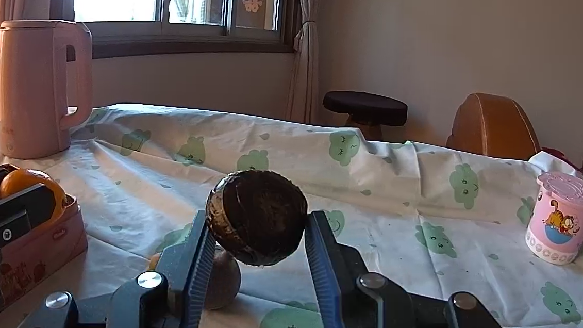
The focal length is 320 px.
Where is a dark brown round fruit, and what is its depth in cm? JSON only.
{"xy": [257, 218], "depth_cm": 10.3}
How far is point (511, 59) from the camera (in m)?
1.690
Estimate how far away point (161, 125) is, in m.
0.469
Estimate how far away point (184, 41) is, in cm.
152.7
